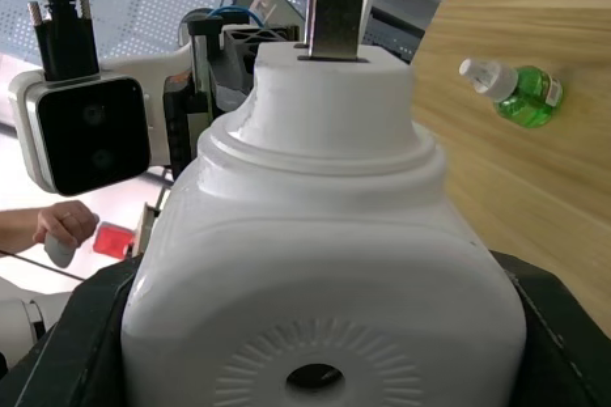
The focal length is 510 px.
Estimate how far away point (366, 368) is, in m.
0.071
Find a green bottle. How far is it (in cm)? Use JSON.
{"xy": [526, 94], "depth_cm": 40.8}
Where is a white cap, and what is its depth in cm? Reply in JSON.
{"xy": [495, 80], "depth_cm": 40.8}
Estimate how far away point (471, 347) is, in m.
0.068
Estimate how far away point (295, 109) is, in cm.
6.7
